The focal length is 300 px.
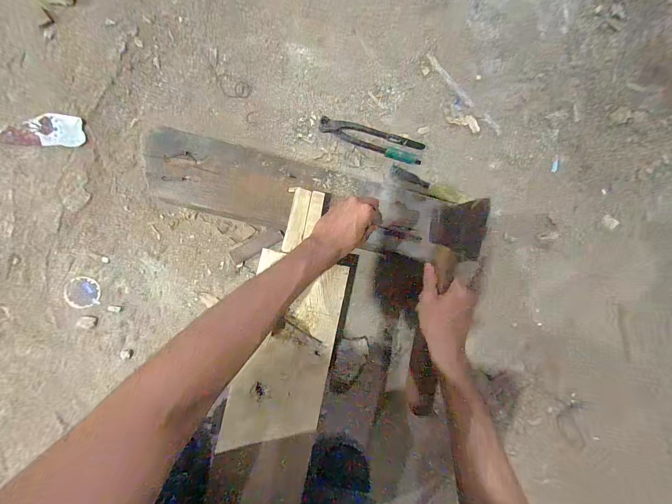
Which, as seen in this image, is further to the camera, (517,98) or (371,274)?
(517,98)

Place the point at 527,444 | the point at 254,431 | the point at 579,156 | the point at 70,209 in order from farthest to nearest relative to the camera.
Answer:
the point at 579,156, the point at 527,444, the point at 70,209, the point at 254,431

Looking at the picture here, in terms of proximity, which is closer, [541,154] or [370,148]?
[370,148]

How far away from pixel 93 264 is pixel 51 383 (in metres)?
0.210

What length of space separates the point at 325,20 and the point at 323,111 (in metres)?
0.182

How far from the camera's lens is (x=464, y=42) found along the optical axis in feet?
2.144

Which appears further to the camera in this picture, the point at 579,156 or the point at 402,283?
the point at 579,156

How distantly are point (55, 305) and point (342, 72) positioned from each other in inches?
26.62

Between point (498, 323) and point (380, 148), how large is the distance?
0.436 metres

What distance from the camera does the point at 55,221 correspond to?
0.512 m

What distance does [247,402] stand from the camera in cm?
43.1

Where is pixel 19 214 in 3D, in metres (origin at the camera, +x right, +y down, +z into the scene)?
(-0.525, -0.063, 0.502)

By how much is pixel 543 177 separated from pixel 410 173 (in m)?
0.317

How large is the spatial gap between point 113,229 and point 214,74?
338 mm

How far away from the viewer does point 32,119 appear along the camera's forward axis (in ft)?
1.657

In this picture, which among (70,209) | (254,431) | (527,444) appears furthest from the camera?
(527,444)

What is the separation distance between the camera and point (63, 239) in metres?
0.518

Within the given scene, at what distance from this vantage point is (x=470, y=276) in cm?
64.5

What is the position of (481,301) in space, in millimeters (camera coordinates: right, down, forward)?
(308, 105, 640)

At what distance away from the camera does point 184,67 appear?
0.557m

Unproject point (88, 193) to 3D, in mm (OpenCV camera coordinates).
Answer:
(-426, -101, 522)

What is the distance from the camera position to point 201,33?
1.845ft

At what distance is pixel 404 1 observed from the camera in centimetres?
62.0
